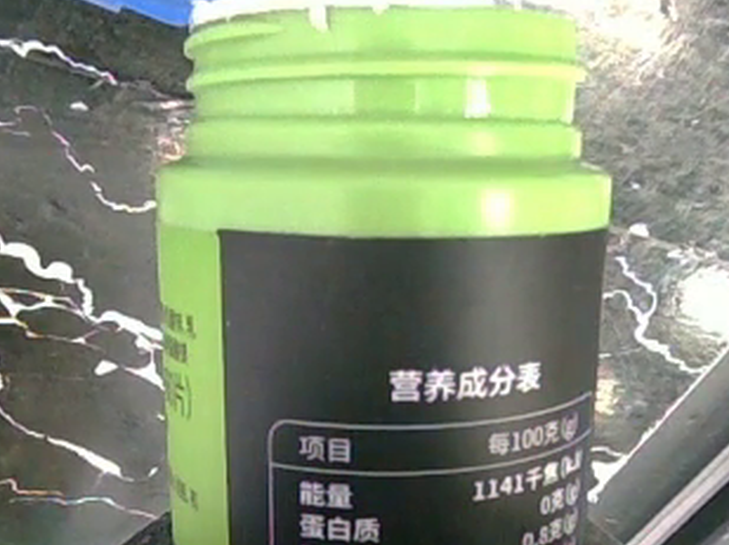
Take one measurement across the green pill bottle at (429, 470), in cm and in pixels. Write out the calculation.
Real size ≈ 4.5 cm
Edges: (173, 470), (586, 470)
Size in the image = 586 - 173 = 413 px
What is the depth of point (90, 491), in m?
0.224
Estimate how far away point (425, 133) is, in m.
0.083
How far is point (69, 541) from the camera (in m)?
0.240
